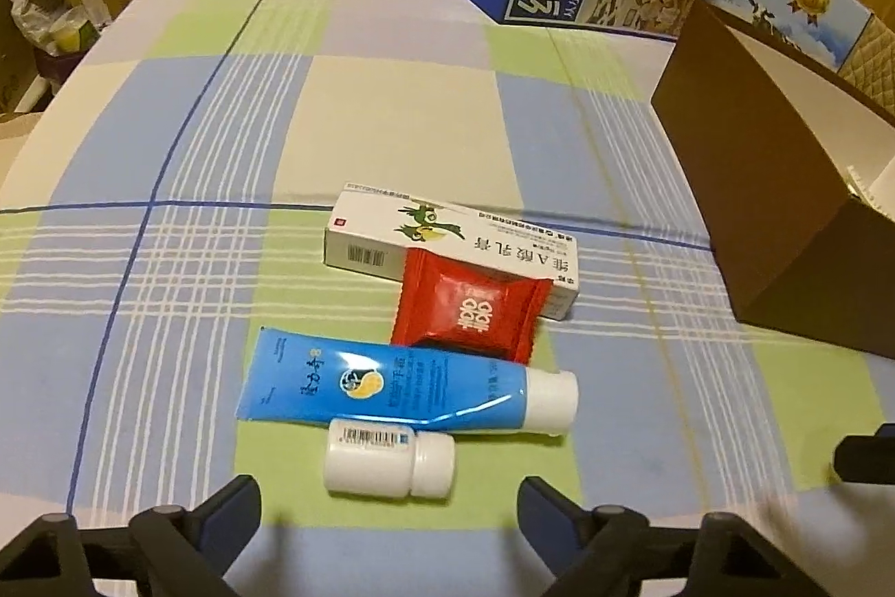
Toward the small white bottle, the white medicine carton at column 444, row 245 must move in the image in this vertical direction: down.
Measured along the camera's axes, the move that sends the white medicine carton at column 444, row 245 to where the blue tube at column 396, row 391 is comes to 2.3 cm to the left, 6.7 cm down and 2.5 cm back.
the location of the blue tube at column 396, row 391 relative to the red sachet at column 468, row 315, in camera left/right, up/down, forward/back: 3.2 cm to the left, 3.2 cm down and 1.0 cm back
